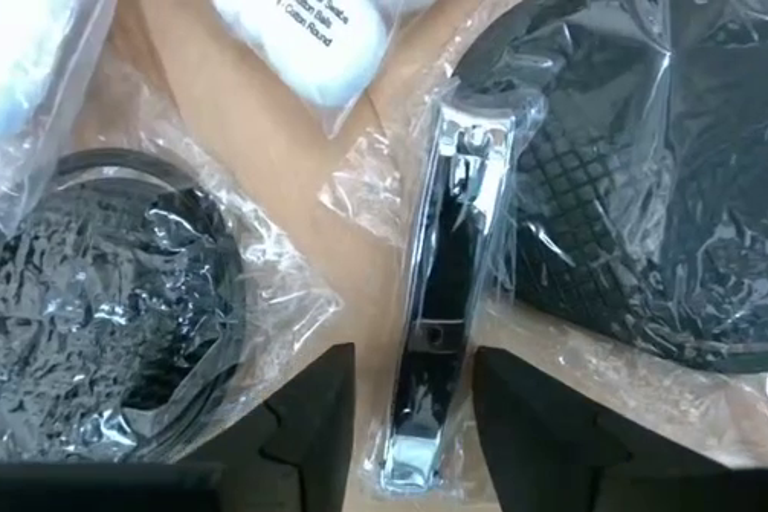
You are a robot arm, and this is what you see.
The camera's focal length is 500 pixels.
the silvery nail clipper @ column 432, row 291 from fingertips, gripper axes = 0.00 m to the right, 0.02 m up, 0.01 m back.
